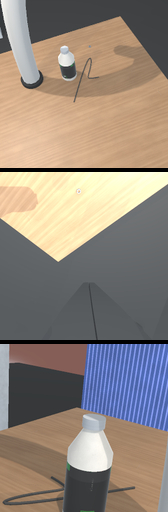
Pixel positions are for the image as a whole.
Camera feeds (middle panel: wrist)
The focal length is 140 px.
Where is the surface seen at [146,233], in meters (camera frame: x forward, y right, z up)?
(1.156, 0.510, 0.180)

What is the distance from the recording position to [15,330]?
2.281 m

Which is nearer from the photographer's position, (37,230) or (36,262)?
(37,230)

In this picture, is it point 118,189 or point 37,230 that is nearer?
point 118,189

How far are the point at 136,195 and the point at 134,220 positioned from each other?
2.512 feet

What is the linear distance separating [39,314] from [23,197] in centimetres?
193.7

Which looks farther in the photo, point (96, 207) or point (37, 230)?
point (37, 230)

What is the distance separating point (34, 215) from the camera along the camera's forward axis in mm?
381

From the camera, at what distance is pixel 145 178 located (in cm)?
33.5

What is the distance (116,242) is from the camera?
1.199 m

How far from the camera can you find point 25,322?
83.19 inches

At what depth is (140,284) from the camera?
158.3cm

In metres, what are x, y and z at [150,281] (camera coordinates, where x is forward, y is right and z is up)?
(1.548, 0.721, -0.272)

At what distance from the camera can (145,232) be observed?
1144 mm

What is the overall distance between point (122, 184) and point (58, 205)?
0.166 meters

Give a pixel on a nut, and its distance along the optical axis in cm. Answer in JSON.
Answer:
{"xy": [78, 189], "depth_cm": 33.8}

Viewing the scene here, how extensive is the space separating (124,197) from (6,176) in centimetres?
29.0

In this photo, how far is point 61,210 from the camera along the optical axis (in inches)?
14.80
